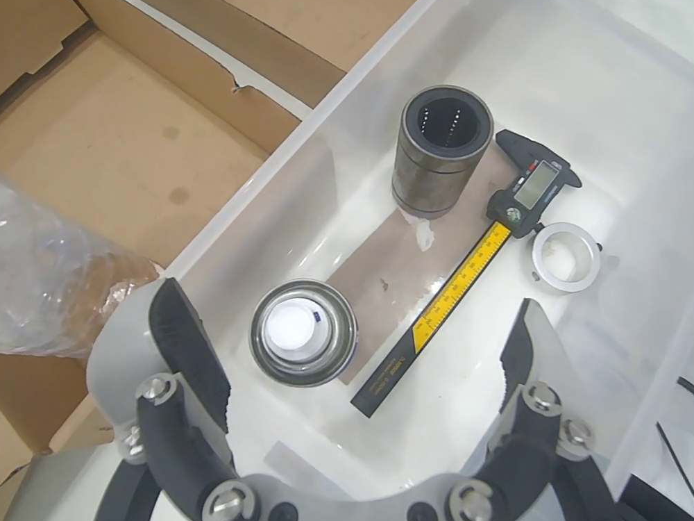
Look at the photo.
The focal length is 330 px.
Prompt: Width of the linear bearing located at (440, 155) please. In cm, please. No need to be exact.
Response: 5 centimeters

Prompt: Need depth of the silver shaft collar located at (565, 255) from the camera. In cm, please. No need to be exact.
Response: 23 centimeters

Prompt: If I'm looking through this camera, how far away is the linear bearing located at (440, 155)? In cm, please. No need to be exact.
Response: 17 centimeters

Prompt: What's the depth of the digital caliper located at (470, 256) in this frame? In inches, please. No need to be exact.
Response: 9 inches

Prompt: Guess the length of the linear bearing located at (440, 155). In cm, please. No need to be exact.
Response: 8 centimeters

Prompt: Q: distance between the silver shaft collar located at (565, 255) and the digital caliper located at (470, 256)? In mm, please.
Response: 72 millimeters

